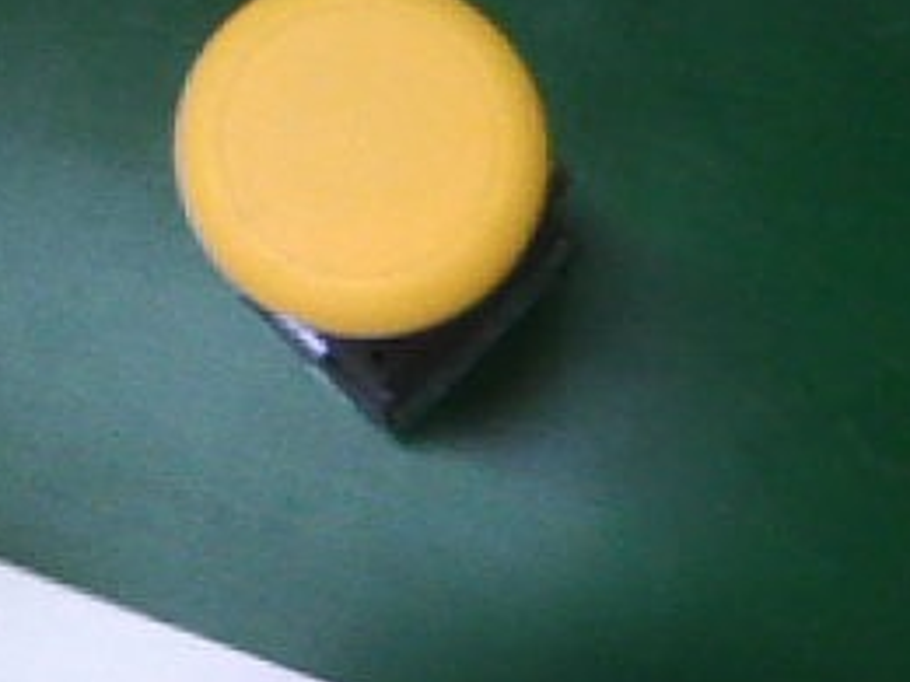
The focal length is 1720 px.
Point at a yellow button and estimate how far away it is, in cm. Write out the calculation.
Pixel: (358, 120)
Edge pixels: (194, 68), (529, 235)
Apparent span = √((529 - 194)² + (235 - 68)²) = 374 px
Real span ≈ 3.7 cm
Depth = focal length · real span / apparent span = 1720 · 3.7 / 374 = 17.0 cm
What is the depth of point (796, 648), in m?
0.249
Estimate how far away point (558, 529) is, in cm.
24.8
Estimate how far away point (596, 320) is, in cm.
25.0
